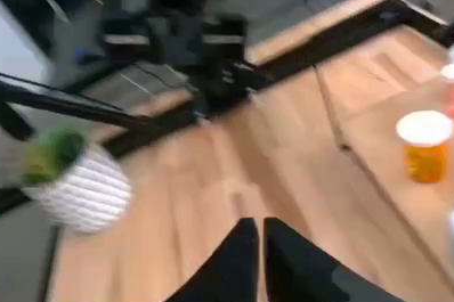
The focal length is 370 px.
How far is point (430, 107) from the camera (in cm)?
45.2
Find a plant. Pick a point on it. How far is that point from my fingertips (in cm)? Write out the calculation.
Where the fingertips would meet: at (265, 230), depth ≈ 10.9 cm
Plant: at (57, 146), depth ≈ 54.5 cm
Ahead = object depth - fingertip depth = 54.5 - 10.9 = 43.6 cm
Right of the fingertips ≈ -26.5 cm
Down from the fingertips ≈ -5.0 cm
Straight-line distance = √(ahead² + right² + down²) = √(43.6² + (-26.5)² + (-5.0)²) = 51.3 cm
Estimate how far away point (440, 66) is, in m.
0.558
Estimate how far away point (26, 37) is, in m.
3.267
